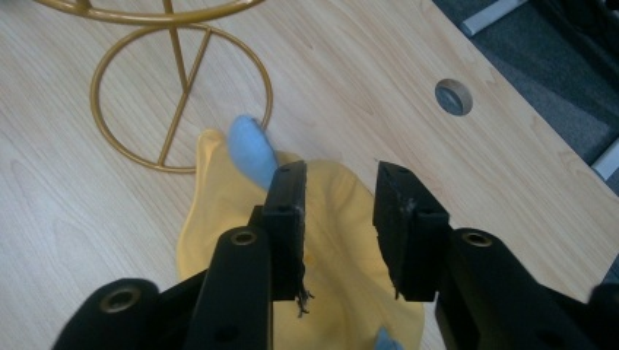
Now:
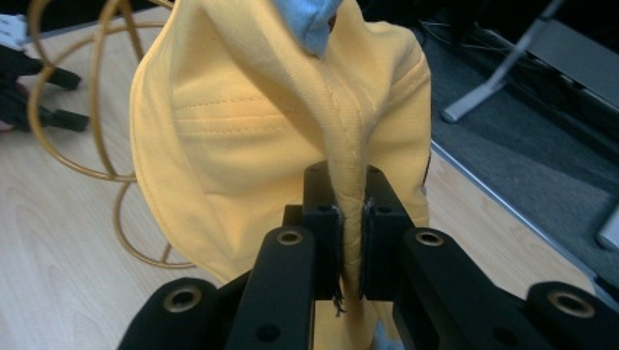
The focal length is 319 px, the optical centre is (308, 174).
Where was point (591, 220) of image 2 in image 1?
[587, 153]
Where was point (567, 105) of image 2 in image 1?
[593, 28]
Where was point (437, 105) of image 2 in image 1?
[455, 15]
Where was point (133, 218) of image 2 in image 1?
[118, 106]
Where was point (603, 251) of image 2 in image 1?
hidden
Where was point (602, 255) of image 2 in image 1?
hidden
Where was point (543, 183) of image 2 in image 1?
[550, 112]
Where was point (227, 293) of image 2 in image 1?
on the gripper
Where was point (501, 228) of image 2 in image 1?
[549, 151]
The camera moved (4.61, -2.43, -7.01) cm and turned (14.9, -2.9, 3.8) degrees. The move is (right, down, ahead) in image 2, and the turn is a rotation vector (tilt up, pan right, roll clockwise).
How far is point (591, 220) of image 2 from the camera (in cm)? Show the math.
Same point in image 1: (587, 153)
Lens distortion: small
Without the rotation = (587, 153) rotated by (-14.9, 2.9, -3.8) degrees = (620, 217)
Parallax in x = 620 − 591 = 29 px
Pixels from centre = 620 − 308 = 312 px
Depth = (focal length × move right − pixels from centre × move ahead) ÷ parallax = (319 × 4.61 − 312 × (-7.01)) ÷ 29 = (1470.59 − (-2187.12)) ÷ 29 = 3657.71 ÷ 29 = 126.1 cm
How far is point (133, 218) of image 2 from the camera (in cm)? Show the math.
Same point in image 1: (118, 106)
Lens distortion: small
Without the rotation = (118, 106) rotated by (-14.9, 2.9, -3.8) degrees = (141, 202)
Parallax in y = 202 − 218 = -16 px
Pixels from centre = 202 − 174 = 28 px
Depth = (focal length × move down − pixels from centre × move ahead) ÷ parallax = (319 × (-2.43) − 28 × (-7.01)) ÷ (-16) = (-775.17 − (-196.28)) ÷ (-16) = -578.89 ÷ (-16) = 36.2 cm
